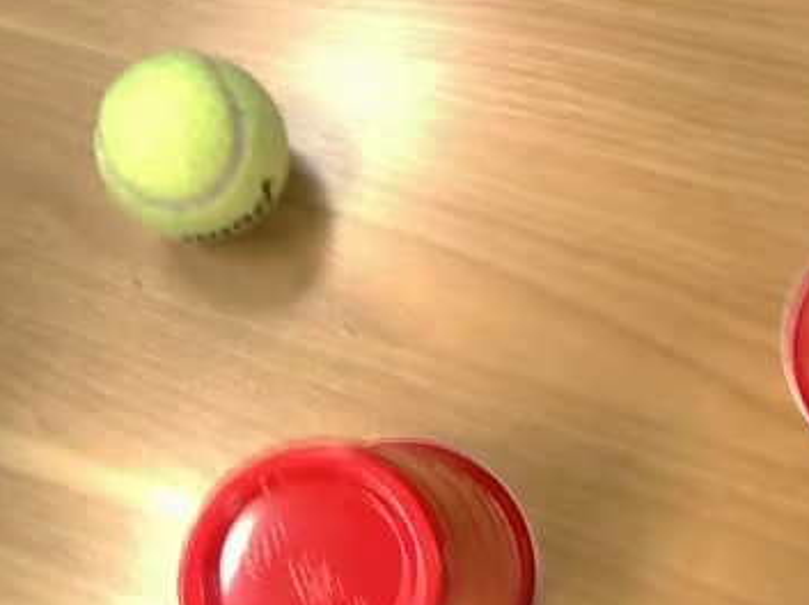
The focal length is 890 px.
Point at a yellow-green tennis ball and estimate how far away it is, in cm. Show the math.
Location: (191, 134)
Edge pixels: (97, 145), (287, 145)
Size in the image = 287 - 97 = 190 px
Real size ≈ 6.2 cm
Distance from the camera = focal length * real size / size in the image = 890 * 6.2 / 190 = 29.0 cm
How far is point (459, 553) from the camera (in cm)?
21.6
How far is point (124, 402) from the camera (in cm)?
33.3
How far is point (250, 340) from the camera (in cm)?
33.4
